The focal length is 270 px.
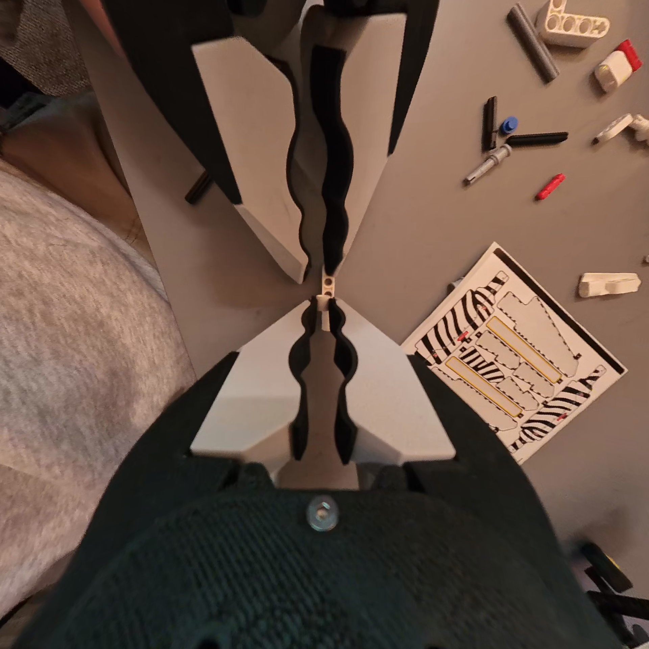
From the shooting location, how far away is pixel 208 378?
8.4 cm

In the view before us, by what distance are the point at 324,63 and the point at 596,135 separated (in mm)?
166

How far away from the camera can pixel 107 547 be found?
0.159 ft

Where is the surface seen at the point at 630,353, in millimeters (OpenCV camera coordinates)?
(213, 20, 190)

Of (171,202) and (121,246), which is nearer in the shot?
(171,202)

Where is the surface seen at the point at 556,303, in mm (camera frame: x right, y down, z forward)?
(151, -14, 177)

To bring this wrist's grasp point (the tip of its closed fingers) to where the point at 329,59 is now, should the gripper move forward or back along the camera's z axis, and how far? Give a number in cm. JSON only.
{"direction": "back", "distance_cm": 6.9}

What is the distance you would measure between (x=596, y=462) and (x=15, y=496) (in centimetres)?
40.0

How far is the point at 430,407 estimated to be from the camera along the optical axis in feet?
0.246

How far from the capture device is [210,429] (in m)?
0.069

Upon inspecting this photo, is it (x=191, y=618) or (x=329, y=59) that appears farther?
(x=329, y=59)

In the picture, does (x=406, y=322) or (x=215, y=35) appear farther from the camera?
(x=406, y=322)

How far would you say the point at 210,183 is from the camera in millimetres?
153

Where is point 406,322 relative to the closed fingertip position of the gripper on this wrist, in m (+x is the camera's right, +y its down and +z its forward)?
(0.054, 0.013, 0.027)

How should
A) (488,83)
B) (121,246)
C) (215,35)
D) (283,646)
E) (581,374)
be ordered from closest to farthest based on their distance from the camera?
1. (283,646)
2. (215,35)
3. (488,83)
4. (581,374)
5. (121,246)

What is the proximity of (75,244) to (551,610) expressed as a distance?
26.0 centimetres

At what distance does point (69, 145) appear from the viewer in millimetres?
216

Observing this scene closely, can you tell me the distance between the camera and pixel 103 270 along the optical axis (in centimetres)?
18.3

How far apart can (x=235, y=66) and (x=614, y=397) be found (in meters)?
0.295

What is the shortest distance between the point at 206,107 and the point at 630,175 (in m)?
0.227

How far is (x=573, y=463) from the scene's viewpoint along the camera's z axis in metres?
0.217

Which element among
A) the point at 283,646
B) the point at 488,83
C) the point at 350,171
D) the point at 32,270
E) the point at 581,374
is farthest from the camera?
the point at 581,374

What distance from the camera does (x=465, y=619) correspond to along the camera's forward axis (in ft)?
0.127

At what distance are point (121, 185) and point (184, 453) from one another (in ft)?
0.830

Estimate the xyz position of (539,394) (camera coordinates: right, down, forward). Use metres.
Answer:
(0.155, 0.050, 0.196)

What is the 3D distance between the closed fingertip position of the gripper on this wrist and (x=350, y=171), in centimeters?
6.5

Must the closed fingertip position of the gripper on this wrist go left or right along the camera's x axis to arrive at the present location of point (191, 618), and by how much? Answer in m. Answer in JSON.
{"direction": "left", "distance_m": 0.019}
